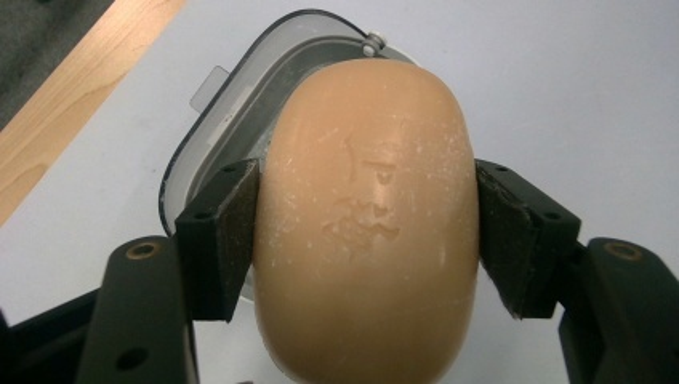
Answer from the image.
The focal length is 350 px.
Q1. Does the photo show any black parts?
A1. Yes, it does.

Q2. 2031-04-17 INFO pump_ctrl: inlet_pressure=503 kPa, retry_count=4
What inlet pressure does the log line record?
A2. The log line records an inlet pressure of 503 kPa.

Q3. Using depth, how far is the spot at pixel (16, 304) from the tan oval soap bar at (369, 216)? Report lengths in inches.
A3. About 9.0 inches

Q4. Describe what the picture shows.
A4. A black two-fingered gripper holds a smooth tan bar, with an open container on a pale surface behind it.

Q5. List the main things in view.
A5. Tan rounded bar, black gripper fingers, clear-lidded container, pale tabletop

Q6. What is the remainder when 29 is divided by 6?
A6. The remainder is 5.

